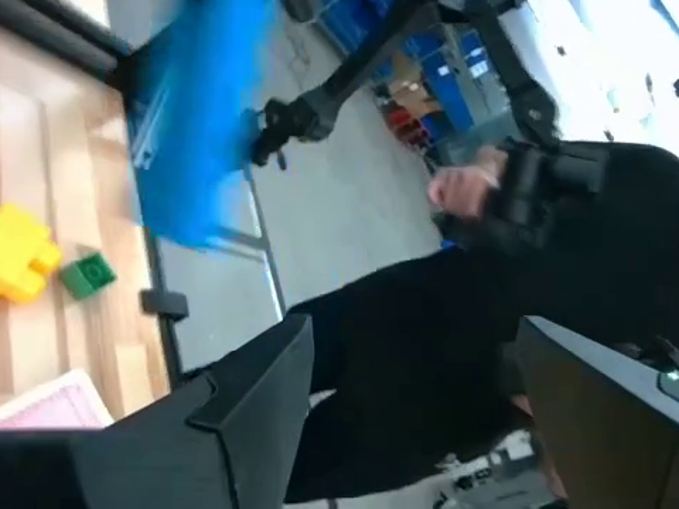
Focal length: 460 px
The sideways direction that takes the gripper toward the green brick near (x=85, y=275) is left.
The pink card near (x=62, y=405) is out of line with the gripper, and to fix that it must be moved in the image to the right.
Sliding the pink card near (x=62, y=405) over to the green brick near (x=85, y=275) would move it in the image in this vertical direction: up.
